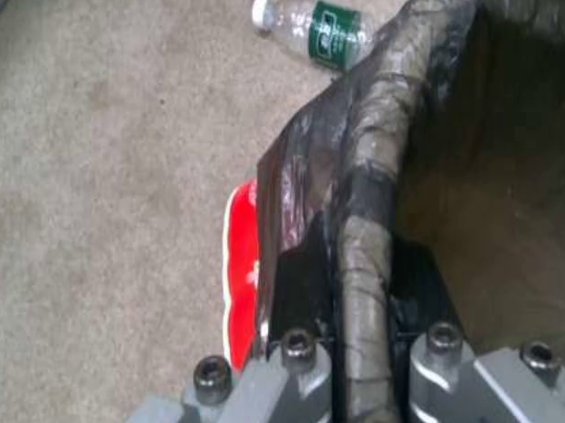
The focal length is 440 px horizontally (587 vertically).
Along the camera's viewing axis, pixel <46, 267> is 48 cm out.
The actual distance between pixel <516, 152> and pixel <46, 267> is close to 46 cm.
The segment joining pixel <300, 3> and pixel <95, 84> has a length of 28 cm.
The camera is separated from pixel <183, 44> by 63 cm.
The camera sees pixel <95, 84> at a depth of 60 cm.
In camera coordinates, pixel <516, 152> has a depth of 19 cm.
The camera depth at pixel <300, 3> is 63 cm.
The vector from pixel <124, 320> to pixel <183, 44> has a length of 31 cm.
